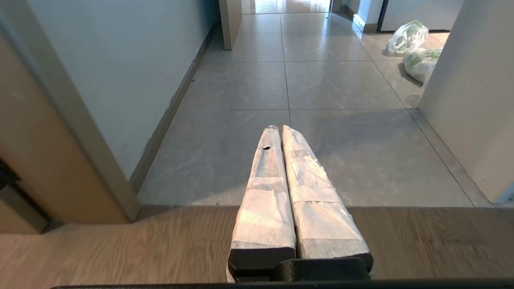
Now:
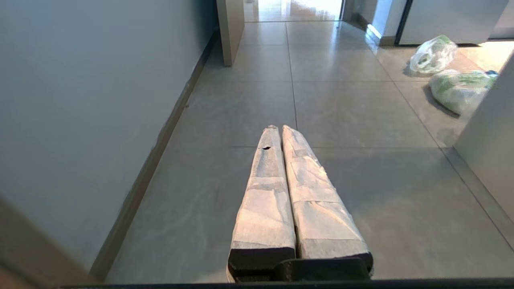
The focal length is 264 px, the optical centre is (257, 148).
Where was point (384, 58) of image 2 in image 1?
[367, 42]
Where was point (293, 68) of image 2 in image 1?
[286, 51]
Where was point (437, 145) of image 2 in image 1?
[404, 106]
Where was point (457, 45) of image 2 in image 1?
[430, 30]
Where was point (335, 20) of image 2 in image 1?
[326, 11]
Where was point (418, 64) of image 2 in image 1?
[395, 45]
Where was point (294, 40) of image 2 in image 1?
[287, 29]
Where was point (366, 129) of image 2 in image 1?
[346, 96]
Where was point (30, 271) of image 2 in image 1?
[96, 162]
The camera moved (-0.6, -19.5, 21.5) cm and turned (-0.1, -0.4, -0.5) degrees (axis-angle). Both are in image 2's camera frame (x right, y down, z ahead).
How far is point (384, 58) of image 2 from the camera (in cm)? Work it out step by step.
In image 1: (367, 42)
Lens distortion: small
Without the rotation = (367, 42) rotated by (0.1, 0.4, 0.5) degrees = (370, 42)
Parallax in y = 42 - 58 = -16 px
Pixels from centre = 42 - 148 = -106 px
Depth = (focal length * move down - pixels from centre * move ahead) / parallax = (264 * (-19.5) - (-106) * 21.5) / (-16) = (-5148 - (-2279)) / (-16) = -2869 / (-16) = 179.3 cm
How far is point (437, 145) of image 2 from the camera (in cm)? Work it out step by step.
In image 1: (404, 106)
Lens distortion: small
Without the rotation = (404, 106) rotated by (0.1, 0.4, 0.5) degrees = (407, 107)
Parallax in y = 107 - 145 = -38 px
Pixels from centre = 107 - 148 = -41 px
Depth = (focal length * move down - pixels from centre * move ahead) / parallax = (264 * (-19.5) - (-41) * 21.5) / (-38) = (-5148 - (-881.5)) / (-38) = -4266.5 / (-38) = 112.3 cm
